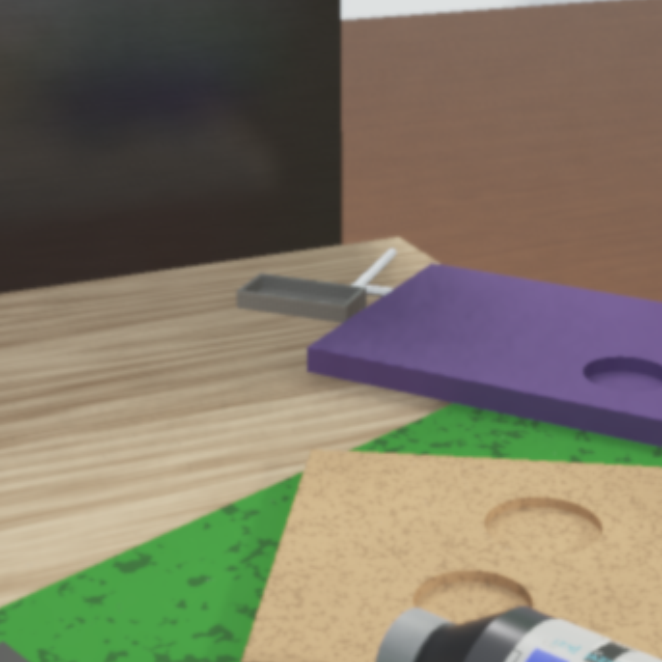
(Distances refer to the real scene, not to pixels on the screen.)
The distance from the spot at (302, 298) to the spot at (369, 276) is 2.0 in.
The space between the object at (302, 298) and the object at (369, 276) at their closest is 0.5 in.
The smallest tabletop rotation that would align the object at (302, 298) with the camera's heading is 68°.
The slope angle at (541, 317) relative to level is 0°.
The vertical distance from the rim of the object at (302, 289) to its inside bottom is 0.3 in.
